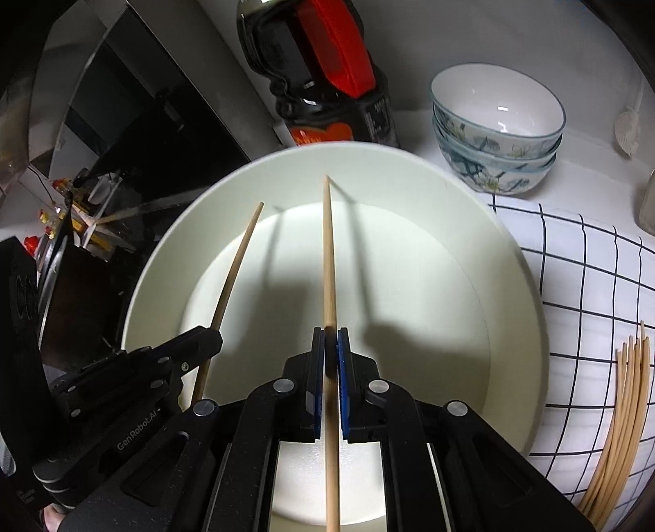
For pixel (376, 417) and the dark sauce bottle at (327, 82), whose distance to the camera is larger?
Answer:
dark sauce bottle at (327, 82)
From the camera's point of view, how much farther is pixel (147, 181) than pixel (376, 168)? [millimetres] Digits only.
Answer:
176
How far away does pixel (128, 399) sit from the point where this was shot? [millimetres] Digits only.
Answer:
73
